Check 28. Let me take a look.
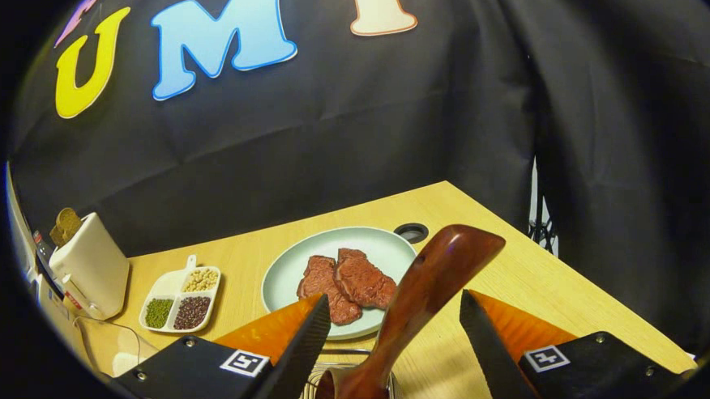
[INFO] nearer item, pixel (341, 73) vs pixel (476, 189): Pixel (341, 73)
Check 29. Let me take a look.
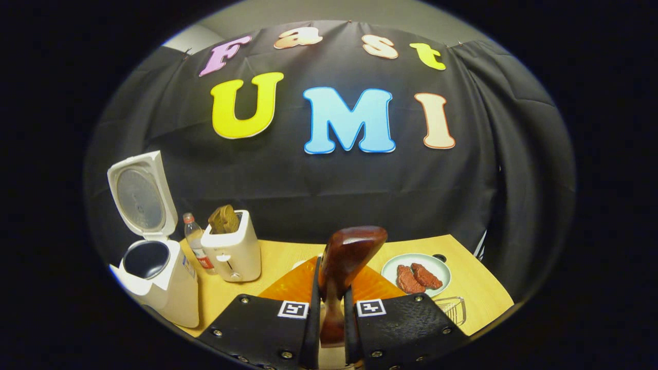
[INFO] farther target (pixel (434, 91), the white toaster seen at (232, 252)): Pixel (434, 91)
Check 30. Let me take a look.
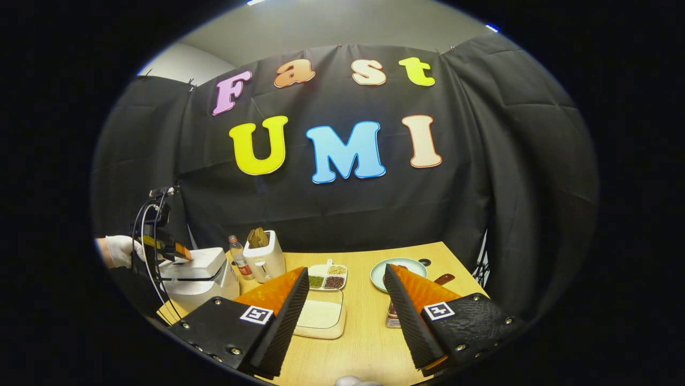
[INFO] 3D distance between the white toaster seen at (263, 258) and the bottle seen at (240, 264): 12.4 centimetres
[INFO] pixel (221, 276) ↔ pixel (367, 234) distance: 65.1 centimetres
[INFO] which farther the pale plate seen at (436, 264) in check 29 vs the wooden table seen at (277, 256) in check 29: The wooden table
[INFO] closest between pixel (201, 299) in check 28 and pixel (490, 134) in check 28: Pixel (201, 299) in check 28
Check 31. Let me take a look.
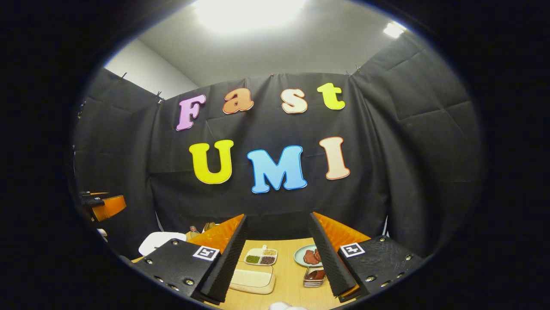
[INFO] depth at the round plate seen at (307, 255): 47.4 centimetres
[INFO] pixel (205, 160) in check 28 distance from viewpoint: 48.9 centimetres
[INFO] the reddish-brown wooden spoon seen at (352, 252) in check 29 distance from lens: 7.2 centimetres
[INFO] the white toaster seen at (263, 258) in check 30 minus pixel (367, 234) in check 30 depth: -32.1 centimetres
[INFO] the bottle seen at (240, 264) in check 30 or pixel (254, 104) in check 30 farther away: Pixel (254, 104) in check 30
